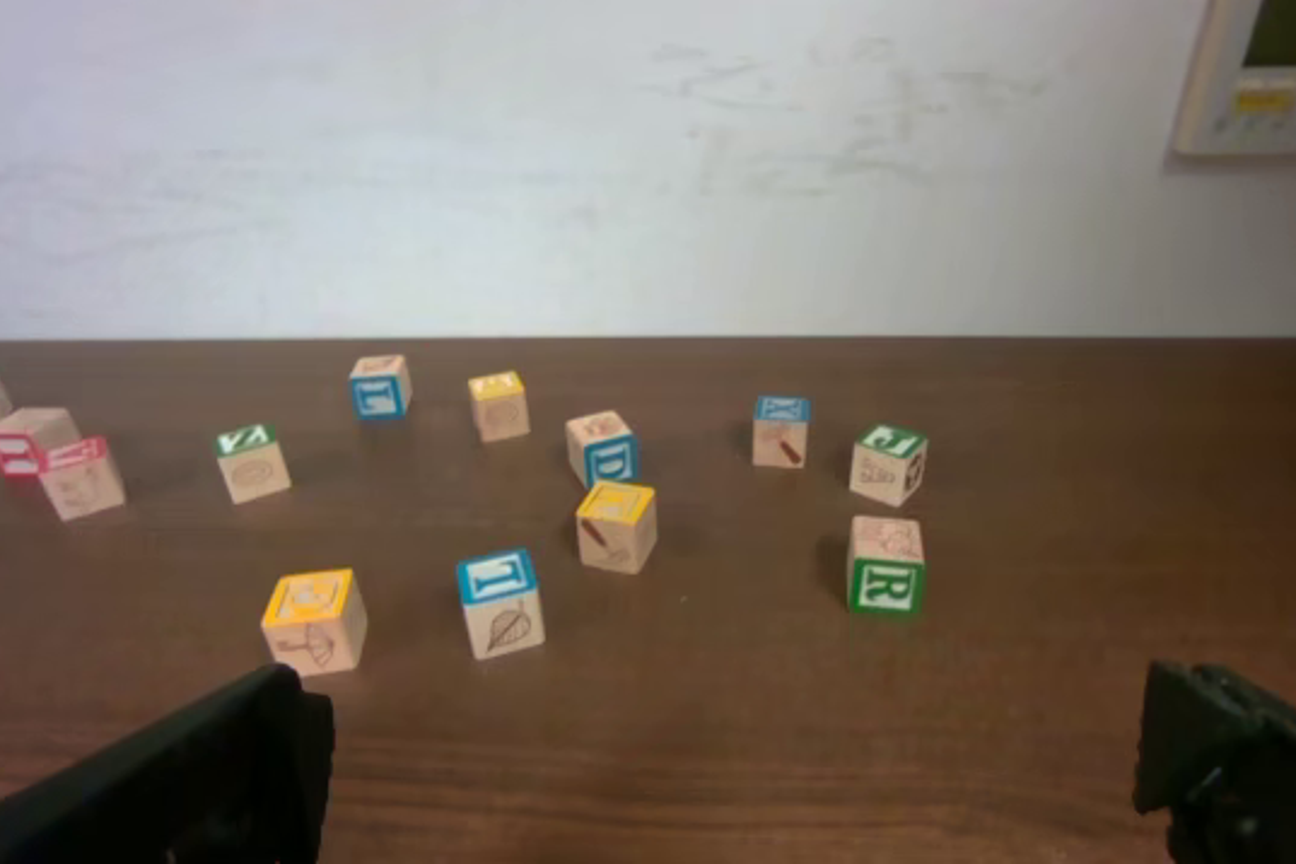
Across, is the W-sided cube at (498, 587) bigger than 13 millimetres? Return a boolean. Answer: true
